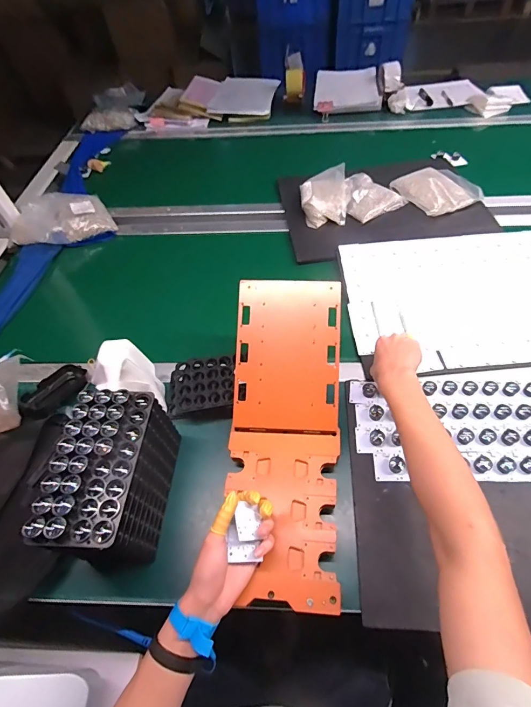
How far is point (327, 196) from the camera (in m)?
0.88
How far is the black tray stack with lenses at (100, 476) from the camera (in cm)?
49.6
